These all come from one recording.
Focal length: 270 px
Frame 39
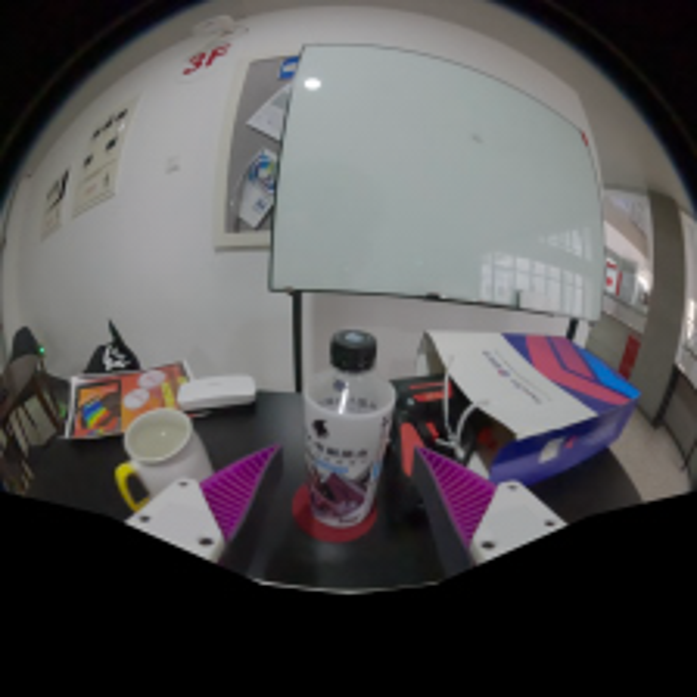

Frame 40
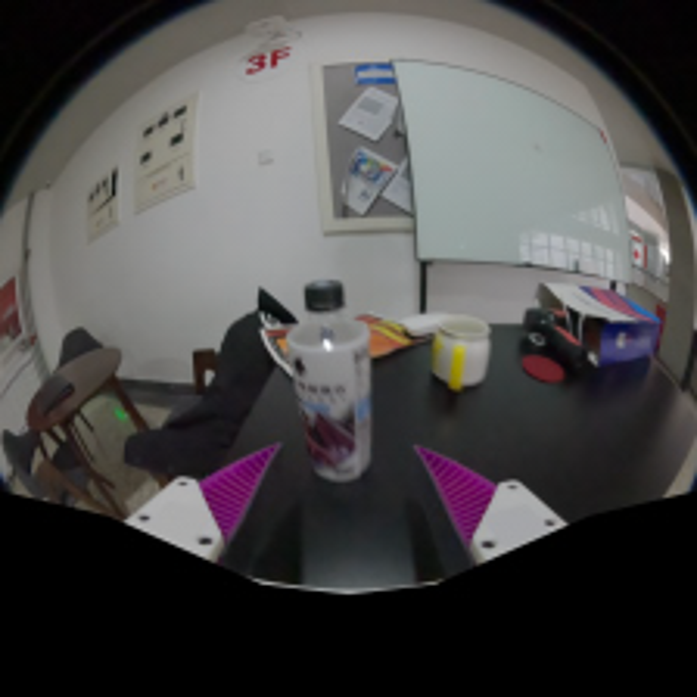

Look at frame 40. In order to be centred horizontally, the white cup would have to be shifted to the left.
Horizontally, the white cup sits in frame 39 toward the left.
